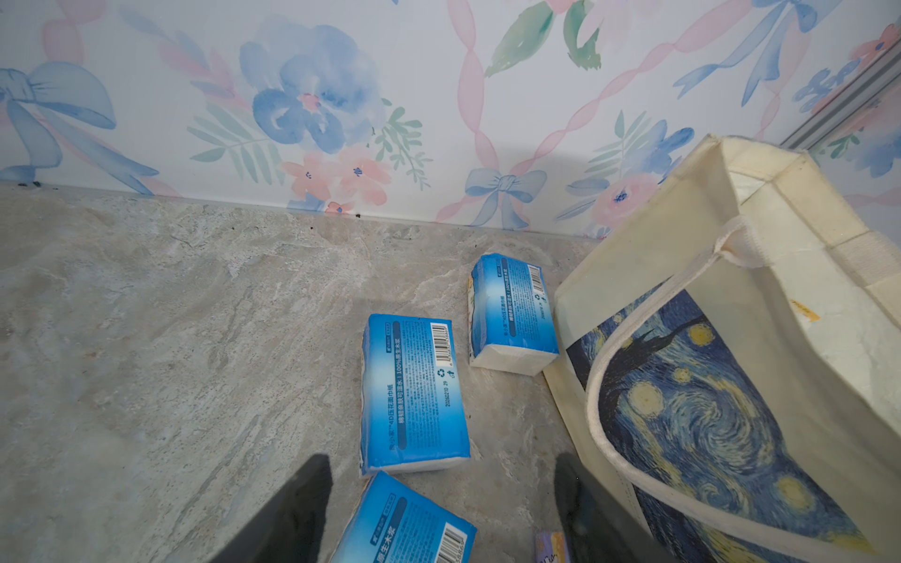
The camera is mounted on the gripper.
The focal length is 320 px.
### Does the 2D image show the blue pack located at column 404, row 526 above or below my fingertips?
Below.

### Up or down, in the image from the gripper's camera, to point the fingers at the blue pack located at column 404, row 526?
Down.

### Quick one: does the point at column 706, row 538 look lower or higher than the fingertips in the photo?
Lower.

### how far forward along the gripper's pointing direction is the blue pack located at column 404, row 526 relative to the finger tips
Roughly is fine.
69 millimetres.

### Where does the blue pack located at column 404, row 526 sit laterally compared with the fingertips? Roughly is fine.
Left 29 millimetres.

